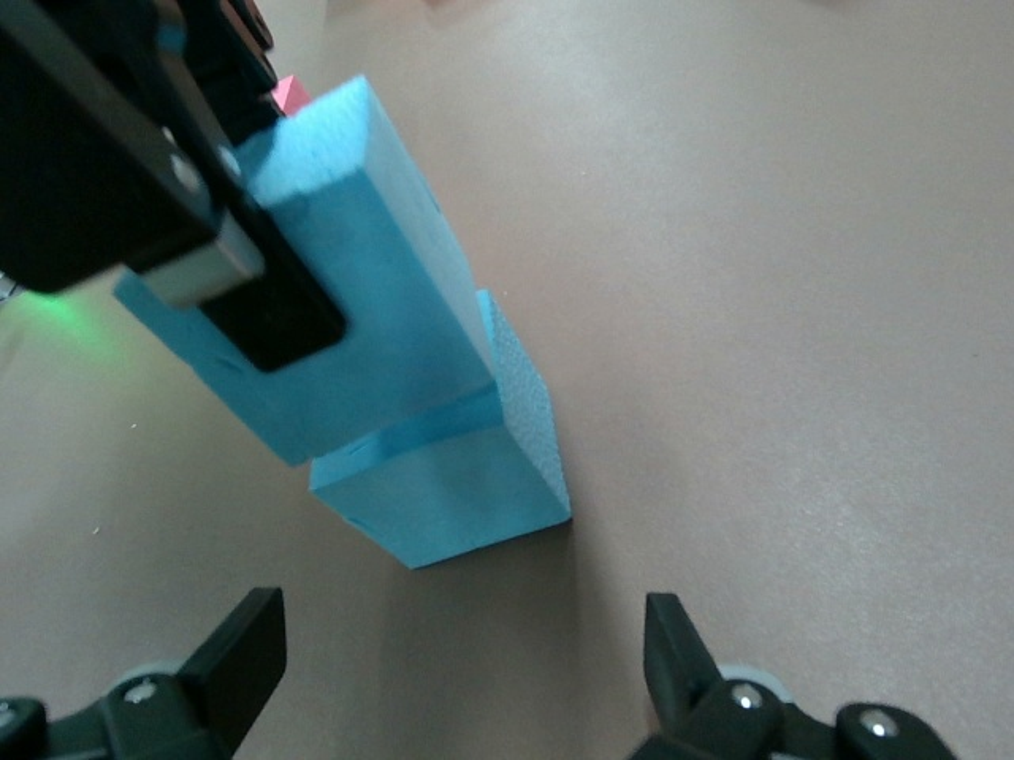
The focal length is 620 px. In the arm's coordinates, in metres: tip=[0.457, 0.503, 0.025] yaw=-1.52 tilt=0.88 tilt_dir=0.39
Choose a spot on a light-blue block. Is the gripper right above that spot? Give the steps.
Light-blue block: pixel (460, 478)
Going straight down, the gripper lands at: (518, 641)
Gap right in the picture ≈ -0.001 m
Gap up in the picture ≈ 0.035 m
Picture right, in the arm's axes = (cos(yaw), sin(yaw)) = (cos(-1.52), sin(-1.52)) = (0.051, -0.999)
Picture up, in the arm's axes = (-sin(yaw), cos(yaw)) = (0.999, 0.051)
Move = gap right × picture right + gap up × picture up = -0.001 × (0.051, -0.999) + 0.035 × (0.999, 0.051) = (0.035, 0.003) m
New position = tip + move = (0.457, 0.503) + (0.035, 0.003) = (0.492, 0.506) m
Distance to move = √(0.035² + 0.003²) = 0.035 m
Lined up (within 0.02 m)? 0.035 ≥ 0.02, so no
